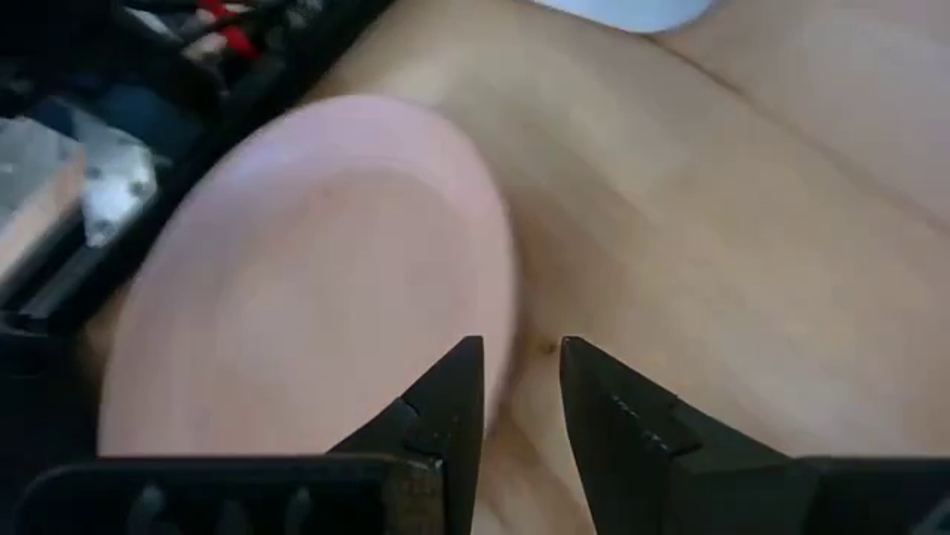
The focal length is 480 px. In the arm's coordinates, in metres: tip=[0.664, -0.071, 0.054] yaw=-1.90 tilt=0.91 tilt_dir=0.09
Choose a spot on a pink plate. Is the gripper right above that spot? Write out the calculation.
Pink plate: at (328, 268)
Spot straight below the gripper: (586, 395)
Offset right in the picture ≈ -0.111 m
Offset up in the picture ≈ 0.067 m
Picture right, in the arm's axes = (cos(yaw), sin(yaw)) = (cos(-1.90), sin(-1.90)) = (-0.323, -0.946)
Picture up, in the arm's axes = (-sin(yaw), cos(yaw)) = (0.946, -0.323)
Move = offset right × picture right + offset up × picture up = -0.111 × (-0.323, -0.946) + 0.067 × (0.946, -0.323) = (0.099, 0.083) m
Goal = tip + move = (0.664, -0.071) + (0.099, 0.083) = (0.763, 0.012) m
Length of the move = √(0.099² + 0.083²) = 0.129 m
Lined up (within 0.02 m)? 0.129 ≥ 0.02, so no
